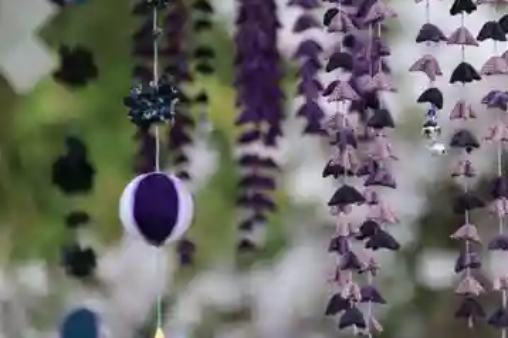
(1) Work out which of the hanging string located at (155,81) and the point at (43,239) is closer to the camera.
Solution: The hanging string located at (155,81).
(2) Depth estimate for the white and purple fabric ball, please. In centimetres, please.
Solution: 95.4 centimetres.
(3) Camera-to-point at (263,43) range? In centimetres, please.
Solution: 107.0 centimetres.
